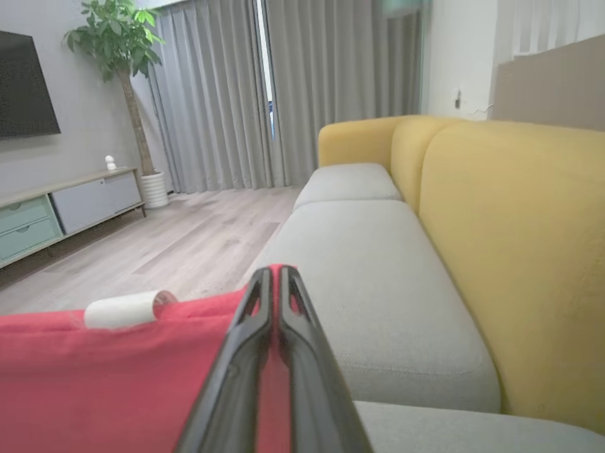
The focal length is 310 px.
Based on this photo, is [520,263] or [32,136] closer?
[520,263]

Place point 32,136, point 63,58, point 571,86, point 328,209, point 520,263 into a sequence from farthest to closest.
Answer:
1. point 63,58
2. point 32,136
3. point 328,209
4. point 571,86
5. point 520,263

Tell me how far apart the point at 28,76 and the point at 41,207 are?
1027 mm

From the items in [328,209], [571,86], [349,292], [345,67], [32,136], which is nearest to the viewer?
[349,292]

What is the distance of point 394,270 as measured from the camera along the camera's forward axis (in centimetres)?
82.1

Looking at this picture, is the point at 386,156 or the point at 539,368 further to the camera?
the point at 386,156

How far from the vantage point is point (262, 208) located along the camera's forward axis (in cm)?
287.3

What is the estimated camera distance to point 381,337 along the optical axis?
1.937ft

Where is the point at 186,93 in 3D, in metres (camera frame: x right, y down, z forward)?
(-1.352, -1.548, 3.595)

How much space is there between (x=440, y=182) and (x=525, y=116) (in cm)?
41.7

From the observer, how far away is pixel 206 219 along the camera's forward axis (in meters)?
2.71

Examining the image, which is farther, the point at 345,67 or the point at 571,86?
the point at 345,67

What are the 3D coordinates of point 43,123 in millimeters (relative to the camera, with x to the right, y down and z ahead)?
(-1975, -804, 2212)

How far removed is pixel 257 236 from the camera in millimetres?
2182

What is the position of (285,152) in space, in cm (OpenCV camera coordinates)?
(-20.8, -84.9, 364.3)

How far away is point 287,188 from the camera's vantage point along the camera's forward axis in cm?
356.1

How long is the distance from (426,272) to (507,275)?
9.68 inches

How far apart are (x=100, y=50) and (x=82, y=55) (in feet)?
0.72

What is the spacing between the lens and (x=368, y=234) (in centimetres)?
106.7

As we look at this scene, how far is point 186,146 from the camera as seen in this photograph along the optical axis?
3.79 m

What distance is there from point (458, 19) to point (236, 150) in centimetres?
247.4

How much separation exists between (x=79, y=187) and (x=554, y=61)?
107.27 inches

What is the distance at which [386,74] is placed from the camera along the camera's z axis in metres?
3.26
